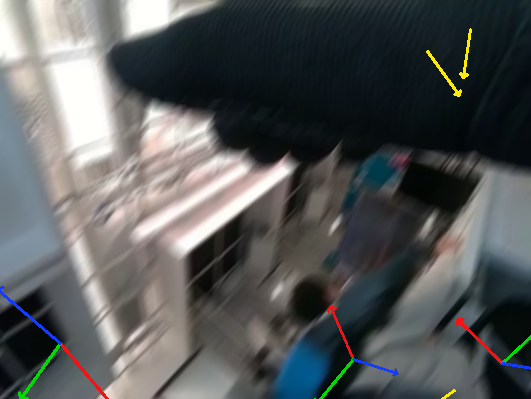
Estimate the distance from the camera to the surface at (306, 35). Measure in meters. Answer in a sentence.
It's roughly 0.062 m from the lens.
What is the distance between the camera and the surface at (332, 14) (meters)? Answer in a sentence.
That's 0.060 m.
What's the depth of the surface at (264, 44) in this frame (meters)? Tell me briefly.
Roughly 0.064 m from the viewpoint.
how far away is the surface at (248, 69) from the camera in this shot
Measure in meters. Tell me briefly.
0.067 m or so.
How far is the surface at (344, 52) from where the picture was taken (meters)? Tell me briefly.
About 0.060 m.
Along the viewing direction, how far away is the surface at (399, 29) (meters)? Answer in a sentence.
It's 0.056 m away.
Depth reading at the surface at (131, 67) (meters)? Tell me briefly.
Looks like 0.080 m.
